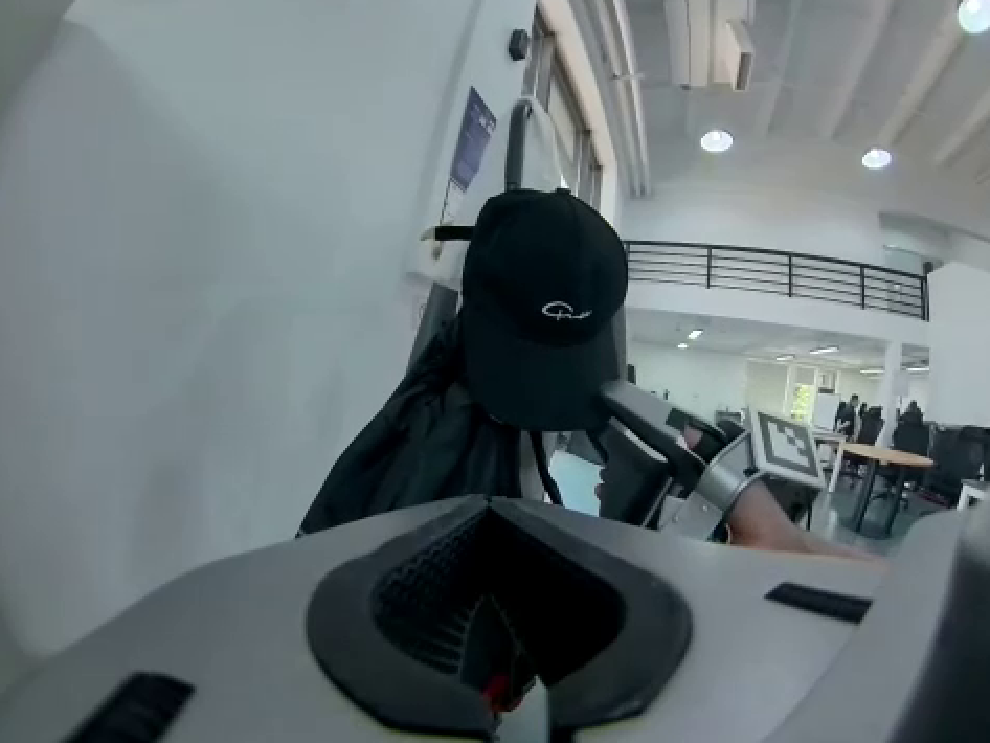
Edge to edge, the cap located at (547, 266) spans 151 mm.
